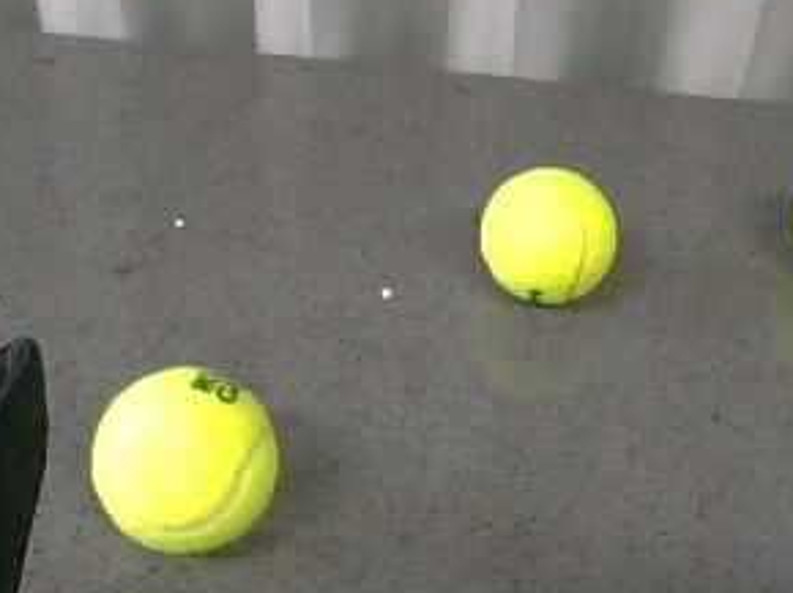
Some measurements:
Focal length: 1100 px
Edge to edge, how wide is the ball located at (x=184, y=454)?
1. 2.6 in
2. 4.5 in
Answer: 1. 2.6 in
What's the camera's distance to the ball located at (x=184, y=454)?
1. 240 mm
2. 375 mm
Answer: 2. 375 mm
